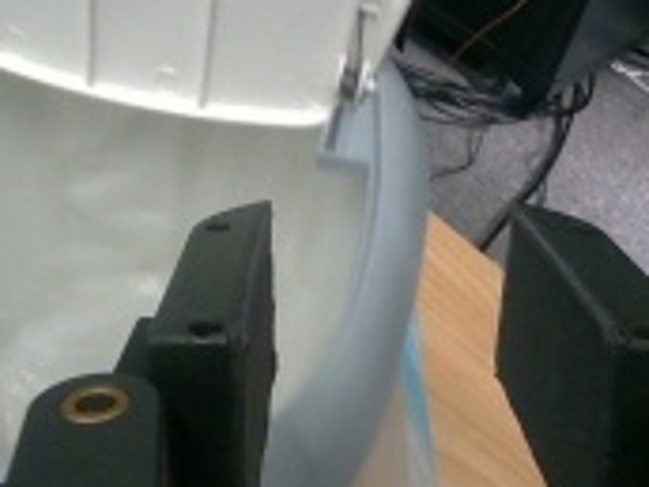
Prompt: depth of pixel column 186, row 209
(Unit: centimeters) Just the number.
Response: 29.4

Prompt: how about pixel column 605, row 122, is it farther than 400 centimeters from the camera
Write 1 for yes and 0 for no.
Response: 0

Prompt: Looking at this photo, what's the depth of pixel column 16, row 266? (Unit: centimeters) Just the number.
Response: 31.2

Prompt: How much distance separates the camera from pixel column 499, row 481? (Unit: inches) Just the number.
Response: 16.7

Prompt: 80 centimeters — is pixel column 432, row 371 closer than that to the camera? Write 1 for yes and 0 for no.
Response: 1

